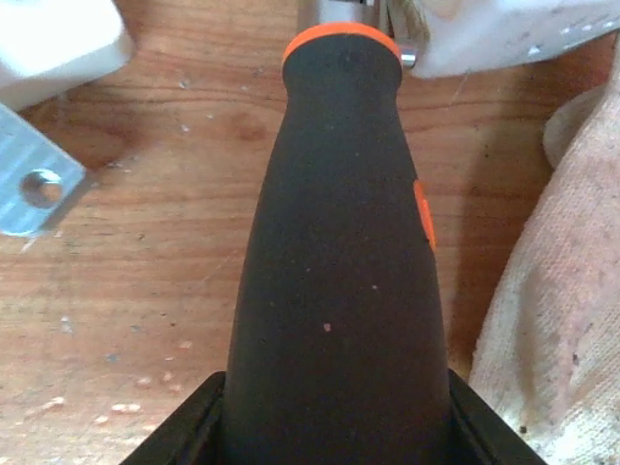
Forward distance along the tool axis, fingertips to the cloth @ column 604, row 305 in inches? Roughly 1.5 inches ahead of the tips.
Right or left: which way to slide the gripper toward the cloth @ column 604, row 305? Right for the cloth @ column 604, row 305.
